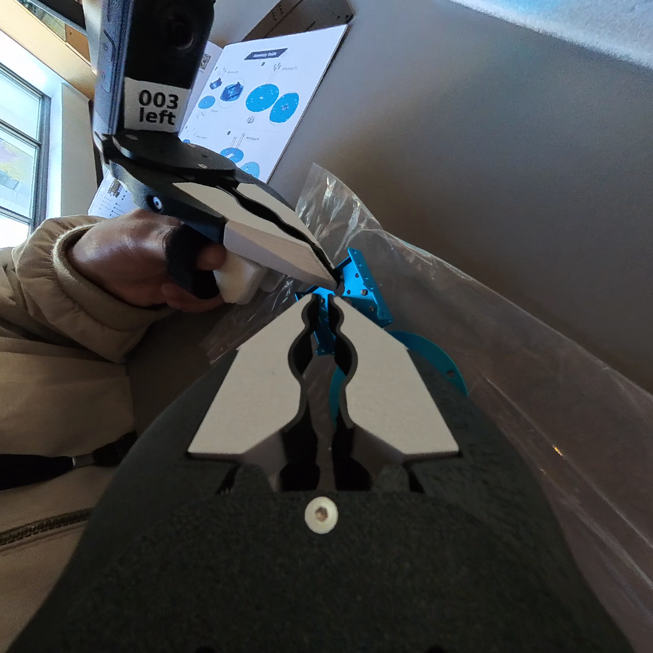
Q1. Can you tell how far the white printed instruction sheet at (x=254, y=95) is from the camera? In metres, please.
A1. 0.303 m.

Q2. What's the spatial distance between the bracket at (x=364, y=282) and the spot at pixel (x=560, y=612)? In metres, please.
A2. 0.114 m.

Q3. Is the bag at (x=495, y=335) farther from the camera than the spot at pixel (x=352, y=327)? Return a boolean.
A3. True

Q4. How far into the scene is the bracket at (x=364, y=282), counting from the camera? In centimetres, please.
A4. 13.3 cm.

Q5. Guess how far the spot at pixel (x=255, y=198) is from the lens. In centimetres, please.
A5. 17.4 cm.

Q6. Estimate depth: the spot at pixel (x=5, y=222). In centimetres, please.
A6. 215.6 cm.

